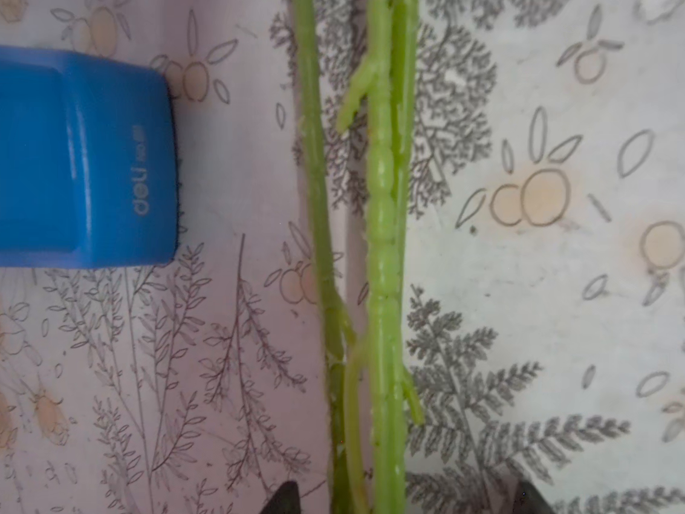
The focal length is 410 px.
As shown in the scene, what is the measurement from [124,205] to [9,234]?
2.2cm

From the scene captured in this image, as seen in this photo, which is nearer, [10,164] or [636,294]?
[636,294]

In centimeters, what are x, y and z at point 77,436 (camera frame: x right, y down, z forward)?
(-9.2, 6.0, 16.2)

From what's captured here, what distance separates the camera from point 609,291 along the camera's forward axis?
7.2 centimetres

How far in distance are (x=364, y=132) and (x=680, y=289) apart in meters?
0.071

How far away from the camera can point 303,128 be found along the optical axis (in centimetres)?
9.9

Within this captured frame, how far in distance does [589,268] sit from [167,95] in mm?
112

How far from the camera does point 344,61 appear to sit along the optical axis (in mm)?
92

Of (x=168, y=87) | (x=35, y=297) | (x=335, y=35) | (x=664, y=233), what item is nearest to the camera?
(x=664, y=233)

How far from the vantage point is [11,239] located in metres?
0.101

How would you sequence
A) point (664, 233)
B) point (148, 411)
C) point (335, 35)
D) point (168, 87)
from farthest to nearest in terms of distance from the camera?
point (148, 411) > point (168, 87) > point (335, 35) > point (664, 233)

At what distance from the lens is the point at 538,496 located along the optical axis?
0.079m

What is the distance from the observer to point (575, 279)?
0.075 m

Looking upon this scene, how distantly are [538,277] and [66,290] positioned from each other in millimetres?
150

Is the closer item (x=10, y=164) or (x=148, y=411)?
(x=10, y=164)

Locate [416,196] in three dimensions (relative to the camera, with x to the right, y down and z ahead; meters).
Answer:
(0.017, -0.012, 0.089)

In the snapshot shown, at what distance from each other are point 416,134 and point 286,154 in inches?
1.31

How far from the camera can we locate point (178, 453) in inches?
5.44

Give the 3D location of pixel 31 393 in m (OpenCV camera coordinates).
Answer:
(-0.112, 0.047, 0.171)

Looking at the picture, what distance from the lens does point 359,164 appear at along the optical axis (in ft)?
0.308

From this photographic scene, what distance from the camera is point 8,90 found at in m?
0.098

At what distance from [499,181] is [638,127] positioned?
0.087ft

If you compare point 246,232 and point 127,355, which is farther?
point 127,355
